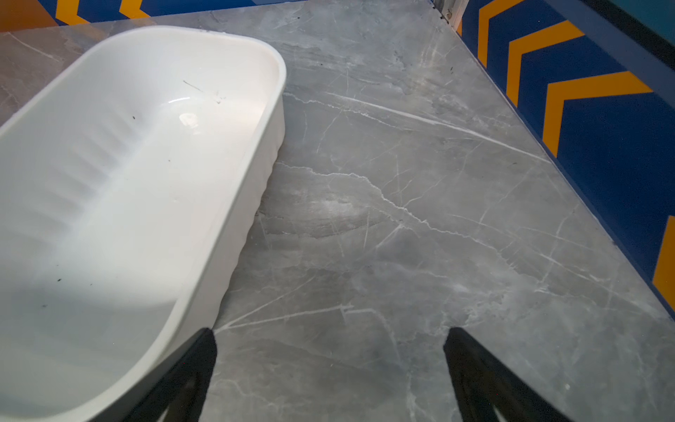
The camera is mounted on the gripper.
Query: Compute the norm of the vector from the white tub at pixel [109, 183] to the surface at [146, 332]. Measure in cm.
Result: ~13.0 cm
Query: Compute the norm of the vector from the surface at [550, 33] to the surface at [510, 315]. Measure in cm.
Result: ~30.3 cm
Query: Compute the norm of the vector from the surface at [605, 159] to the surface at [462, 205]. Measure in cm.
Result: ~17.6 cm
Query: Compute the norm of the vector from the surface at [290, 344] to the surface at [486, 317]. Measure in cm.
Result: ~13.5 cm
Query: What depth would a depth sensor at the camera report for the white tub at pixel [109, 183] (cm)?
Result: ~20.7 cm
